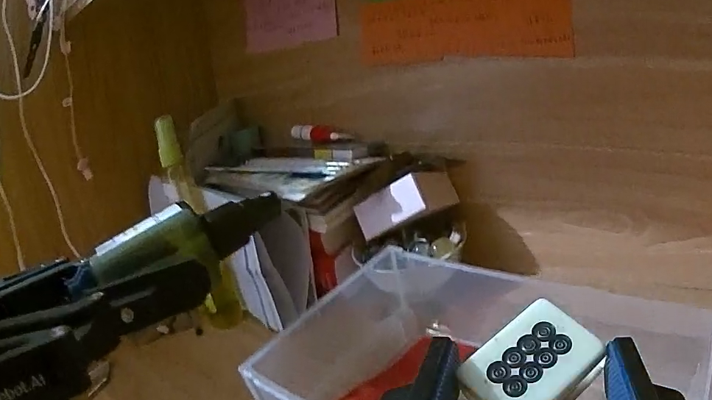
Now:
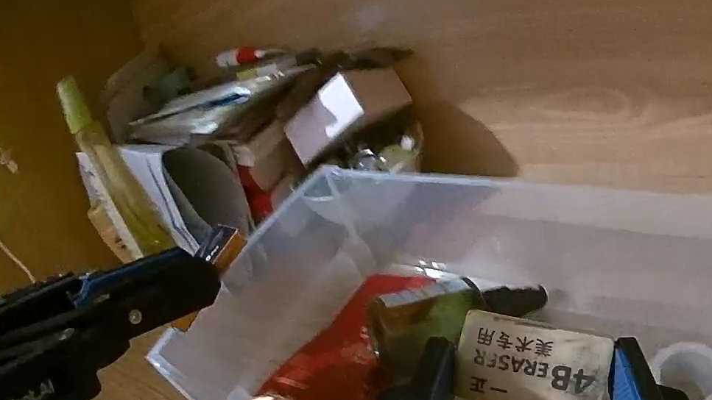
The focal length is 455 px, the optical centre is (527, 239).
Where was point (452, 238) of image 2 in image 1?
[482, 320]
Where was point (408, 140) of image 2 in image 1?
[456, 234]
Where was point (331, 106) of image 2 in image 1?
[399, 198]
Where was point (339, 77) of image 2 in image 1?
[409, 176]
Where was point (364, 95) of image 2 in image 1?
[426, 194]
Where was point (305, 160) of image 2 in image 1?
[368, 237]
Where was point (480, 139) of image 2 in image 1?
[512, 242]
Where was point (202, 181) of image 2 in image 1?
[279, 238]
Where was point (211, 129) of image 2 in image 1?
[299, 198]
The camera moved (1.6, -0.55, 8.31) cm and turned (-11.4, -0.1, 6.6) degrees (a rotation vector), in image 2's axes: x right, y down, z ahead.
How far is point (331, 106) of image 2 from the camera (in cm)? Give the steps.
Match in image 1: (399, 198)
Lens distortion: too large to triangulate
Estimated depth ≈ 28.1 cm
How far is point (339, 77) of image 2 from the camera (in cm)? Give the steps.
Match in image 1: (409, 176)
Lens distortion: too large to triangulate
Estimated depth ≈ 27.1 cm
